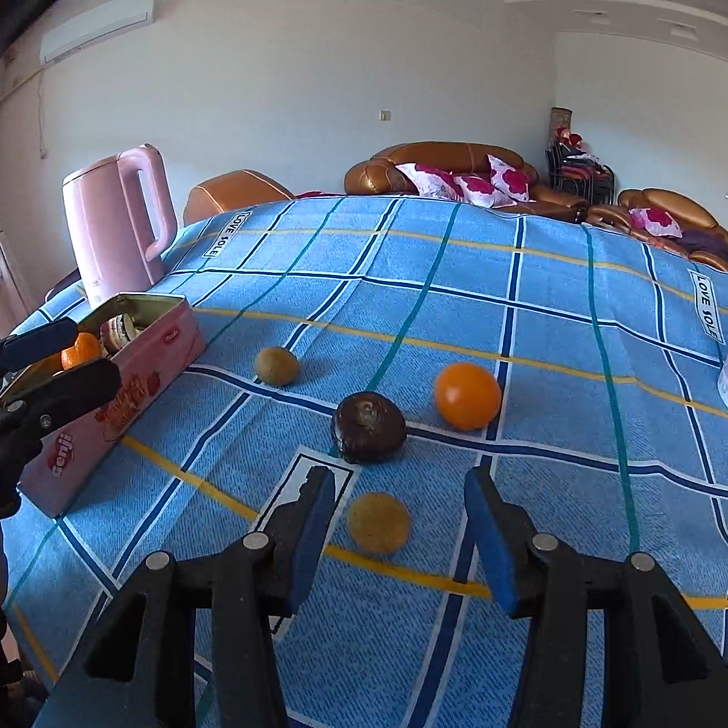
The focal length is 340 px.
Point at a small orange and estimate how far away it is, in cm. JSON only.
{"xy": [466, 390], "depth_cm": 17.6}
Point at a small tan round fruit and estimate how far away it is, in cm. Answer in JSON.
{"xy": [379, 522], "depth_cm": 12.8}
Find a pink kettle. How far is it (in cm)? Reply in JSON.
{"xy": [117, 269], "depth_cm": 33.5}
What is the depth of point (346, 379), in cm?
21.9
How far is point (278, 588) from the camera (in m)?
0.063
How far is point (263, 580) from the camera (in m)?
0.064
